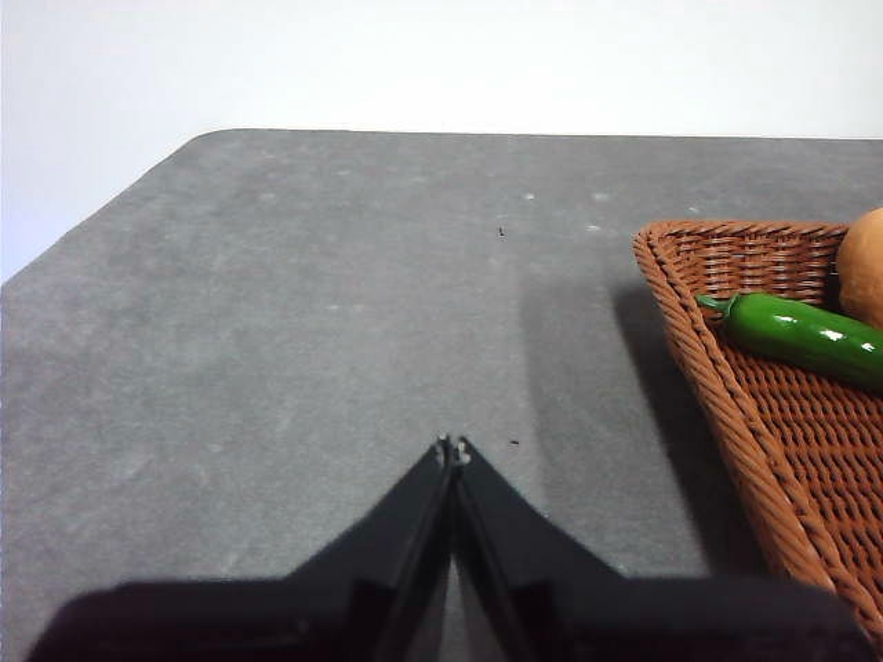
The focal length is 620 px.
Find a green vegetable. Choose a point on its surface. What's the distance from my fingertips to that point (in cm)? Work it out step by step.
Where the fingertips would meet: at (456, 482), depth ~ 12.3 cm
Green vegetable: at (807, 337), depth ~ 31.1 cm
Forward = object depth - fingertip depth = 31.1 - 12.3 = 18.8 cm
Right of the fingertips ~ 17.5 cm
Down from the fingertips ~ -2.7 cm
Distance = sqrt(forward**2 + right**2 + down**2) = sqrt(18.8**2 + 17.5**2 + (-2.7)**2) = 25.8 cm
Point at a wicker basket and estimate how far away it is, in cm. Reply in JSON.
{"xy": [798, 433], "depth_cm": 28.8}
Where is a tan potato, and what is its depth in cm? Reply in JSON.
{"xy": [860, 255], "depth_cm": 33.3}
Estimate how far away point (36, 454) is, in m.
0.289
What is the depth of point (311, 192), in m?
0.570
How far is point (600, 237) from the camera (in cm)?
49.6
